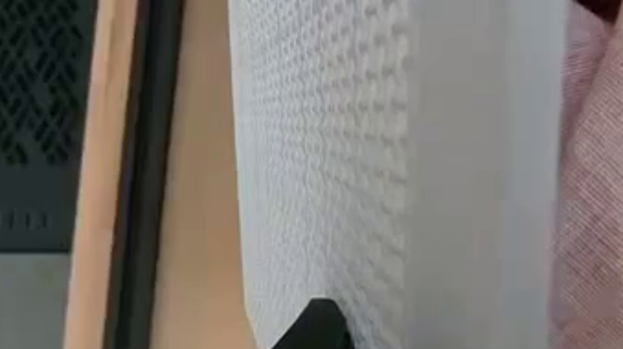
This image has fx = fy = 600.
Depth reading at the surface at column 616, row 149? Reply in plain English.
Roughly 17.0 cm.

What distance is the surface at column 206, row 201 from the camera at? Reply in plain English.
The camera is 30.5 cm from the surface at column 206, row 201.

how much behind the surface at column 603, row 292 is the surface at column 100, row 208
Reply in plain English.
12.3 cm, approximately.

How far is the surface at column 195, row 147 located from the surface at column 616, row 149? Reply in plain English.
Around 20.0 cm.

